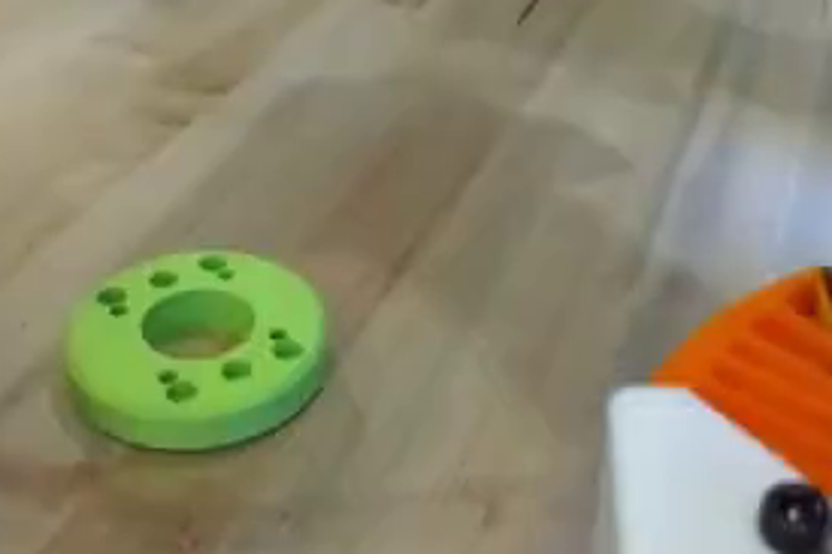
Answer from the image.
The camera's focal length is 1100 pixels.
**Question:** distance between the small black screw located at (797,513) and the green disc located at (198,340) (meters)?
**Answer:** Around 0.326 m, point to point.

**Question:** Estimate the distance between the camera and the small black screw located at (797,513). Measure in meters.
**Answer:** Close to 0.114 m.

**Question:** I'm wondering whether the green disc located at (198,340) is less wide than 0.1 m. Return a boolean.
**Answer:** True

